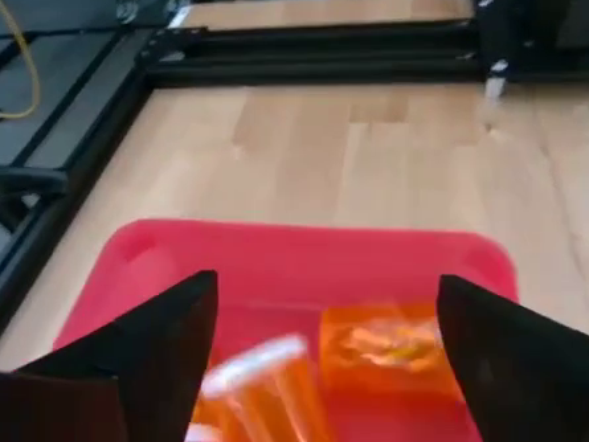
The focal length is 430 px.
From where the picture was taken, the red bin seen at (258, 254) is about 21.6 cm away.
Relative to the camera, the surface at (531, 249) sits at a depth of 24.8 cm.
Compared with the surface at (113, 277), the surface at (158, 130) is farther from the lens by 15.9 cm.
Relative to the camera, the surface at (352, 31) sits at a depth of 39.4 cm.
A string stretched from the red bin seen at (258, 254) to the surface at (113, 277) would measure 7.2 cm.
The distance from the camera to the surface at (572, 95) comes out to 32.3 cm.
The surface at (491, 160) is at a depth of 29.5 cm.
